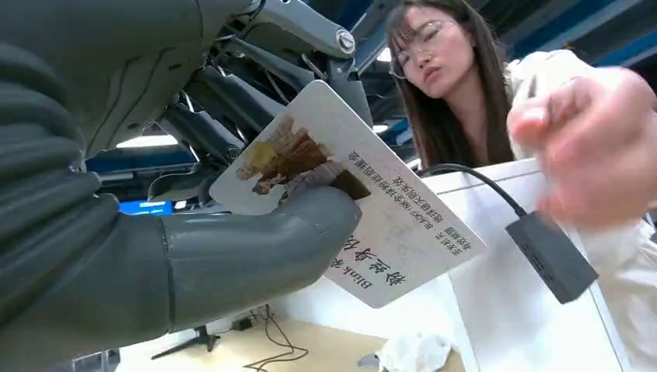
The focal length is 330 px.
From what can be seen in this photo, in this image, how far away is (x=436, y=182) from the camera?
10.95 inches

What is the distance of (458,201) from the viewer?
11.22 inches

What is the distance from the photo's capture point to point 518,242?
25.0cm

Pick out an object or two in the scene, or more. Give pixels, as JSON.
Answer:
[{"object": "card", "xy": [389, 224]}]
